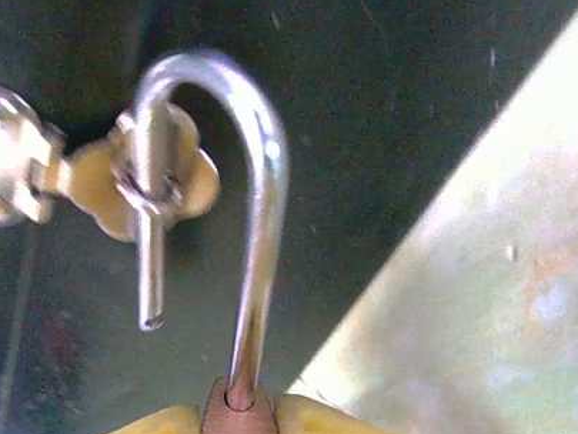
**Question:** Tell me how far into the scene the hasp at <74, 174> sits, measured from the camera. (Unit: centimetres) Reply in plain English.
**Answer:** About 7.3 cm.

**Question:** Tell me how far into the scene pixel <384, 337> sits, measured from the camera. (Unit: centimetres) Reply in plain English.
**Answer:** About 11.9 cm.

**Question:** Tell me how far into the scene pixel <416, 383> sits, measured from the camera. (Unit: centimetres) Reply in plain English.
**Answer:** About 10.9 cm.

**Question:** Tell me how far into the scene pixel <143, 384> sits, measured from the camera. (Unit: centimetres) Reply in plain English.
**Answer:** About 12.5 cm.

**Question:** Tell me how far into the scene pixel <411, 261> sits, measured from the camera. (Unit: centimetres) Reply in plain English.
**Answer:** About 11.4 cm.

